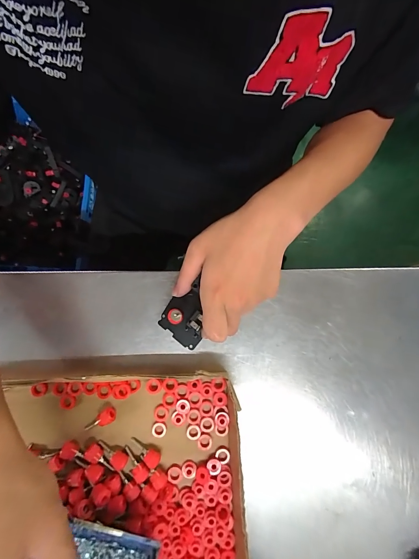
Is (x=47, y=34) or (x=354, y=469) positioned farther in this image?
(x=354, y=469)

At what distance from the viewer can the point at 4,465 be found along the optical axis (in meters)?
0.184

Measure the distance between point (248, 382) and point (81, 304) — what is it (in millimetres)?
210

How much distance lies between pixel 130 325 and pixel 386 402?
29.8 centimetres

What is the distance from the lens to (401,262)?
117.4 centimetres

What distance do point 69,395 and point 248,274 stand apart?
23.1 cm

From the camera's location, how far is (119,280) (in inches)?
12.76

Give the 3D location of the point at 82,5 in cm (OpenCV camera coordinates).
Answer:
(-8.8, -18.9, 19.3)

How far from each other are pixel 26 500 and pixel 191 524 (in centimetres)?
17.3

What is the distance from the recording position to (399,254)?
3.910 ft

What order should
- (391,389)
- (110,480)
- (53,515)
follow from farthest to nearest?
(391,389) > (110,480) > (53,515)

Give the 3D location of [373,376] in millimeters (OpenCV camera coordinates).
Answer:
(184, 109, 314)

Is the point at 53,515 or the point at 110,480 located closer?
the point at 53,515

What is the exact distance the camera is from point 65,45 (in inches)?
8.15

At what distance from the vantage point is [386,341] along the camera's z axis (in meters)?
0.320

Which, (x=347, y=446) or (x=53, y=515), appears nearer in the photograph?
(x=53, y=515)

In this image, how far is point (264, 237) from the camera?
24.2 centimetres

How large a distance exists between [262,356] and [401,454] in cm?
17.7

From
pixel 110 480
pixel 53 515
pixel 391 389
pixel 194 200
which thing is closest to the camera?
pixel 53 515

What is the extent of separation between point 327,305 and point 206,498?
242mm

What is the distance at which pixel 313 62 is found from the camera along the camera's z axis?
9.29 inches

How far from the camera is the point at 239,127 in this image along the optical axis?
1.172 feet

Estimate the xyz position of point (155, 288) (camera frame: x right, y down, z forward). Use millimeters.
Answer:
(-63, 10, 326)
